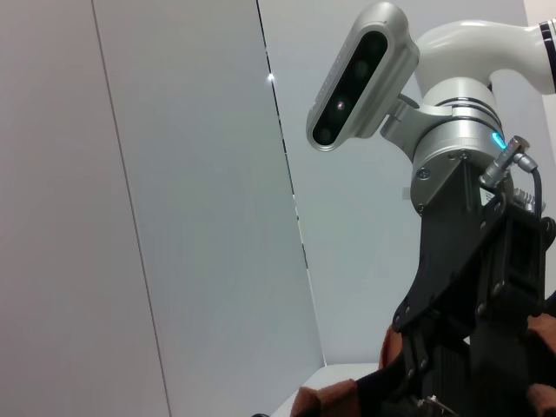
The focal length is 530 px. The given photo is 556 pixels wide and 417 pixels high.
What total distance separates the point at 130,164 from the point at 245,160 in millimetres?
267

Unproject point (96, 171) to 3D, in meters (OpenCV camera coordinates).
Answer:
(-0.199, -0.045, 0.603)

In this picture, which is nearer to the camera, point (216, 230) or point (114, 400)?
point (114, 400)

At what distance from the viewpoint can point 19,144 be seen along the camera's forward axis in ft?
1.723

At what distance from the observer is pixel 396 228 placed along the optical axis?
3.023 feet

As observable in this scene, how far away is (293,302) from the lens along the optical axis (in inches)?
37.80

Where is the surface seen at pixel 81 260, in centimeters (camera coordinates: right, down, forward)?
(-20.4, 5.3, 57.0)

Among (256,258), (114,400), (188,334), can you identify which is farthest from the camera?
(256,258)

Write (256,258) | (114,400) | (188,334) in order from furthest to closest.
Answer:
(256,258) > (188,334) > (114,400)

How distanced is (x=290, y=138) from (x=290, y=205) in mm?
126

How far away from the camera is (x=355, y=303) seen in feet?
3.201

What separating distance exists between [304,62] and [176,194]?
1.298 ft

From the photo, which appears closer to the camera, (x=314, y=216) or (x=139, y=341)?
(x=139, y=341)

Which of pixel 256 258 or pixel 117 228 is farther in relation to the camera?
pixel 256 258

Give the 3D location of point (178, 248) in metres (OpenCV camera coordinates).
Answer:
(-0.126, 0.050, 0.709)

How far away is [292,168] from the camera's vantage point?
100.3cm

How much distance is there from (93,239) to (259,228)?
352mm

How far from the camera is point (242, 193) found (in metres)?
0.864

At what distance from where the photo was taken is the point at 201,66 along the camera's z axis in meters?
0.808

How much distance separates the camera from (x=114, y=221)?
2.021 feet

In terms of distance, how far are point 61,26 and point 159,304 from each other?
0.341 meters

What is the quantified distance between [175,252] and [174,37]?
30.8cm

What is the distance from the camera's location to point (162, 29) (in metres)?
0.739
